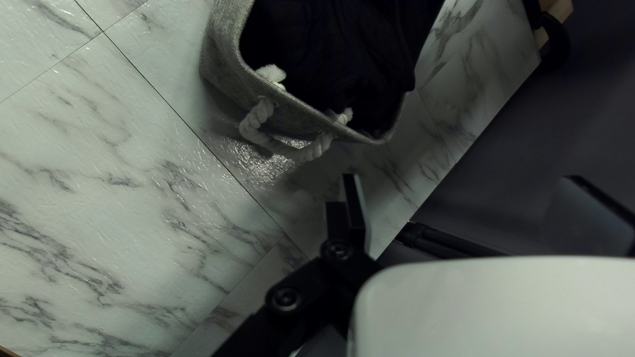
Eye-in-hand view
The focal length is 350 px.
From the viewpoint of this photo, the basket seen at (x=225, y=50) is 30.4 centimetres away.
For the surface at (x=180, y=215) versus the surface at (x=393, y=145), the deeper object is the surface at (x=393, y=145).
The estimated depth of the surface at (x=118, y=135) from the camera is 36.1 centimetres.
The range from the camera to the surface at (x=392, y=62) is 35.1 centimetres.
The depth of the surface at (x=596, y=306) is 6.8 centimetres.
